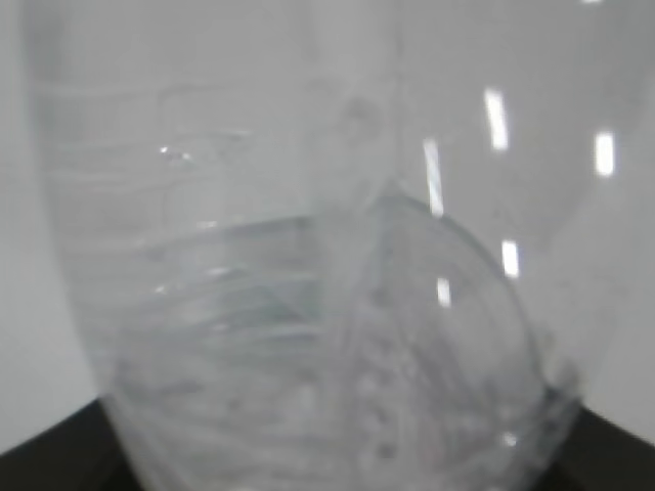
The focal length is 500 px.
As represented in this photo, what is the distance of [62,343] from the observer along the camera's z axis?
0.434m

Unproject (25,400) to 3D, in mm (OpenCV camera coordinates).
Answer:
(-237, 135, 393)

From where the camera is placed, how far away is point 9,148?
0.378 meters

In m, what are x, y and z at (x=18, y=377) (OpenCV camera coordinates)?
(-0.238, 0.116, 0.388)

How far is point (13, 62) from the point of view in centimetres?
38.3

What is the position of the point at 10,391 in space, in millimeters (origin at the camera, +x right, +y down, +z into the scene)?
(-240, 124, 380)

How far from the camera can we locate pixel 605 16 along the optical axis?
0.436 m

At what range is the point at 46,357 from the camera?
1.367 ft

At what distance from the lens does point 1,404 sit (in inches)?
14.62

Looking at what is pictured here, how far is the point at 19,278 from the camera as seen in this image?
15.30 inches

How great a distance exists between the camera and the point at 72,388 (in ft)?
1.447

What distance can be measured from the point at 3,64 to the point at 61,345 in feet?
0.753

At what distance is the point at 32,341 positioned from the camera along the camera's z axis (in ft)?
1.319
